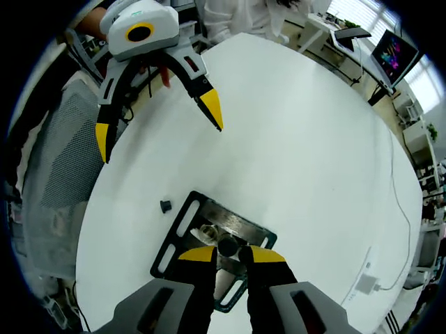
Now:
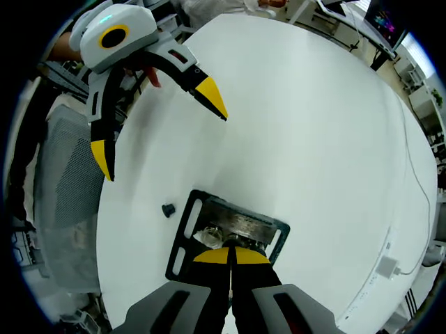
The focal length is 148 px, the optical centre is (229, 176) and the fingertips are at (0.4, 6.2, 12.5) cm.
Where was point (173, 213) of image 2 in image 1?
[169, 210]
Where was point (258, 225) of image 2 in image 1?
[252, 228]
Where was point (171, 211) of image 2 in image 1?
[168, 207]
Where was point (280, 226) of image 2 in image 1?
[268, 234]
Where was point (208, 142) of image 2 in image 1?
[208, 149]
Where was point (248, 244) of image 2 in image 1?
[240, 244]
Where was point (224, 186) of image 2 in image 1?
[219, 191]
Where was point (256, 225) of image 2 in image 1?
[249, 228]
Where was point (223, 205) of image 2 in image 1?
[221, 207]
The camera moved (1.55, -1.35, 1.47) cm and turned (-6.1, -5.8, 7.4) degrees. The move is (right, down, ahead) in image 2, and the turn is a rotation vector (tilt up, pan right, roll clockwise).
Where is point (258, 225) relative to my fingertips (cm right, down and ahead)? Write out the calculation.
In image 1: (252, 228)
Lens distortion: small
With the camera's turn undone = (252, 228) rotated by (6.1, 5.8, -7.4) degrees = (272, 208)
Shift in y = 208 - 225 = -17 px
Pixels from centre = 208 - 176 = 32 px
Depth = (focal length * move down - pixels from centre * move ahead) / shift = (148 * (-1.35) - 32 * 1.47) / (-17) = (-199.8 - 47.04) / (-17) = -246.84 / (-17) = 14.5 cm
Right of the camera ~ 3.1 cm
Down from the camera ~ 5.1 cm
From the fingertips = (right, down, depth) - fingertips = (3.1, 5.1, 14.5) - (0.4, 6.2, 12.5) = (2.7, -1.1, 2.0) cm
Would the fingertips close on that exact spot? no
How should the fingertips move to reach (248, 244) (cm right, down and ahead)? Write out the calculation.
In image 1: (240, 244)
Lens distortion: small
With the camera's turn undone = (240, 244) rotated by (6.1, 5.8, -7.4) degrees = (262, 224)
Shift in y = 224 - 244 = -20 px
Pixels from centre = 224 - 176 = 48 px
Depth = (focal length * move down - pixels from centre * move ahead) / shift = (148 * (-1.35) - 48 * 1.47) / (-20) = (-199.8 - 70.56) / (-20) = -270.36 / (-20) = 13.5 cm
Right of the camera ~ 1.9 cm
Down from the camera ~ 6.8 cm
From the fingertips = (right, down, depth) - fingertips = (1.9, 6.8, 13.5) - (0.4, 6.2, 12.5) = (1.5, 0.6, 1.0) cm
Would the fingertips close on that exact spot? maybe
